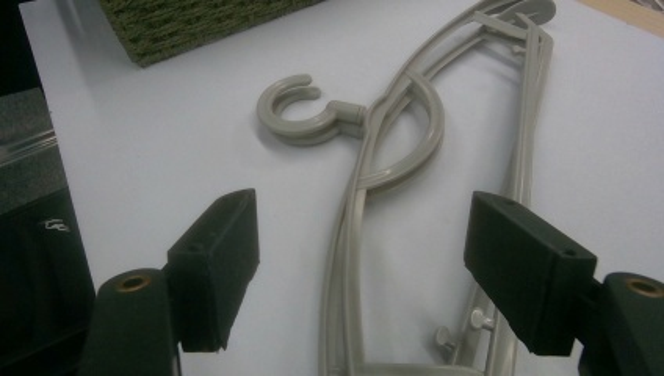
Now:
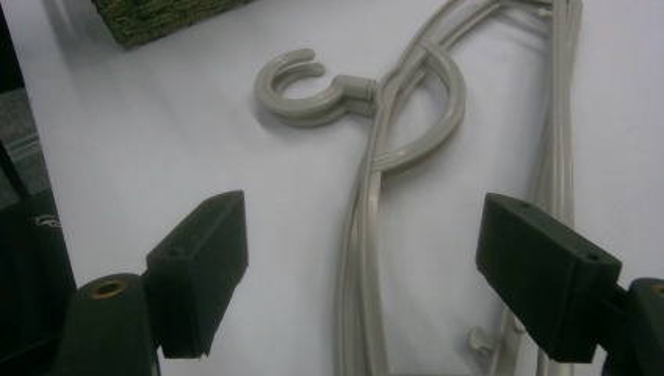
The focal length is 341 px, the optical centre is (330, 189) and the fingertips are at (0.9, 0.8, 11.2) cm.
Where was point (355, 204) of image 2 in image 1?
[343, 216]
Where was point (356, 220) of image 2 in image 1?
[342, 231]
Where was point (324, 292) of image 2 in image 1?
[312, 293]
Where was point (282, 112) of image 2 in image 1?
[281, 132]
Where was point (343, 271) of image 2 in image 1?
[329, 275]
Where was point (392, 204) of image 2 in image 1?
[375, 218]
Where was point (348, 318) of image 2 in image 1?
[332, 317]
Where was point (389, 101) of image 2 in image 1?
[376, 124]
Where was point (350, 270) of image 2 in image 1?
[335, 273]
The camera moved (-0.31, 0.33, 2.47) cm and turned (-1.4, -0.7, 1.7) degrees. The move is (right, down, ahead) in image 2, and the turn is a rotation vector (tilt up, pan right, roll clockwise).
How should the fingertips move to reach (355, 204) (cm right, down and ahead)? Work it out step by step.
In image 1: (343, 216)
Lens distortion: small
Without the rotation = (343, 216) rotated by (1.4, 0.7, -1.7) degrees = (348, 207)
Disparity in x = 348 - 355 = -7 px, too small to triangulate
Depth by eye: about 17.9 cm
Right of the camera = (x - centre x) * depth / focal length = (355 - 330) * 17.9 / 341 = 1.3 cm
Down from the camera = (y - centre y) * depth / focal length = (204 - 189) * 17.9 / 341 = 0.8 cm
Offset = (right, down, depth) - fingertips = (1.3, 0.8, 17.9) - (0.9, 0.8, 11.2) = (0.4, 0.0, 6.7) cm
Between the fingers? no
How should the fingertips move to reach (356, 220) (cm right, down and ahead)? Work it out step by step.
In image 1: (342, 231)
Lens distortion: small
Without the rotation = (342, 231) rotated by (1.4, 0.7, -1.7) degrees = (347, 222)
Disparity in x = 347 - 356 = -9 px, too small to triangulate
Depth by eye: about 17.4 cm
Right of the camera = (x - centre x) * depth / focal length = (356 - 330) * 17.4 / 341 = 1.3 cm
Down from the camera = (y - centre y) * depth / focal length = (220 - 189) * 17.4 / 341 = 1.6 cm
Offset = (right, down, depth) - fingertips = (1.3, 1.6, 17.4) - (0.9, 0.8, 11.2) = (0.4, 0.8, 6.2) cm
Between the fingers? no
